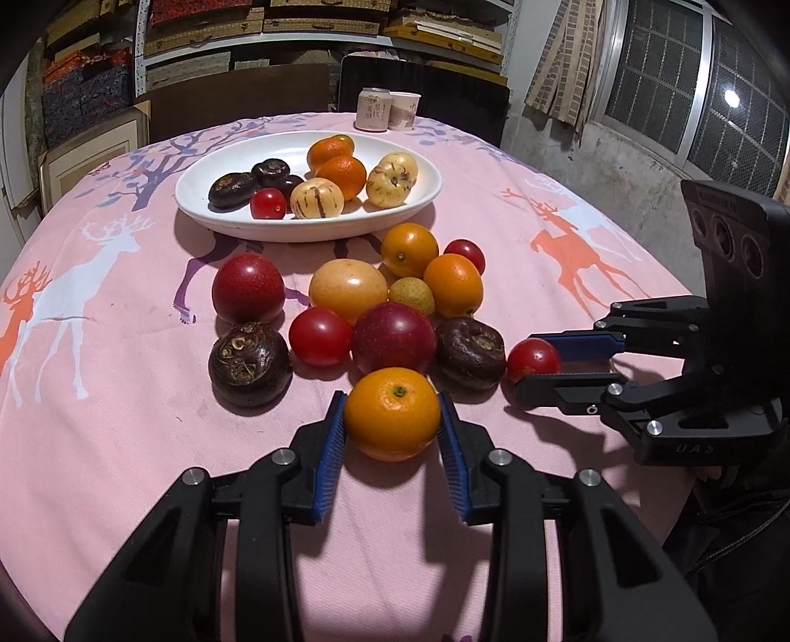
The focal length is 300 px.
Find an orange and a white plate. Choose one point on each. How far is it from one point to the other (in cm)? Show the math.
Orange: at (392, 412), depth ~ 9.3 cm
White plate: at (207, 173), depth ~ 24.7 cm
Offset in the image plane ~ 26.9 cm
Depth offset = 24.7 - 9.3 = 15.4 cm
Distance = sqrt(offset in the image plane**2 + depth offset**2) = sqrt(26.9**2 + 15.4**2) = 31.0 cm
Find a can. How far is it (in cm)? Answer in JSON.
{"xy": [373, 110], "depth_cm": 46.9}
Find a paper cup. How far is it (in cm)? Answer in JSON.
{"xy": [404, 110], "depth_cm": 49.9}
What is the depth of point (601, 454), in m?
0.12
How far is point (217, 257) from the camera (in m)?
0.19
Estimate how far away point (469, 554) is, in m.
0.09
